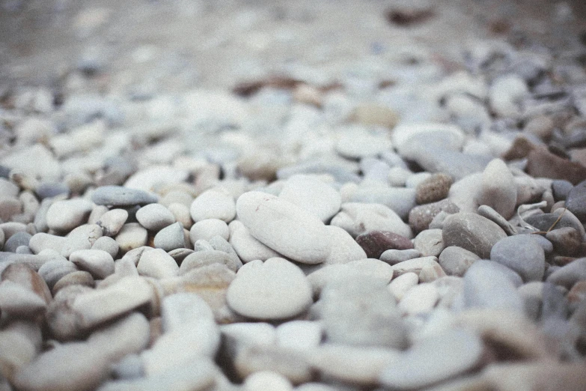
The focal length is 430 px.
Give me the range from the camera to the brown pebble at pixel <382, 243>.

11 inches.

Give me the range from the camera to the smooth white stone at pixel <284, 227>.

11 inches.

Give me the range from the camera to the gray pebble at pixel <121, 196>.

12 inches.

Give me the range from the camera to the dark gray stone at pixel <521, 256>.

10 inches.

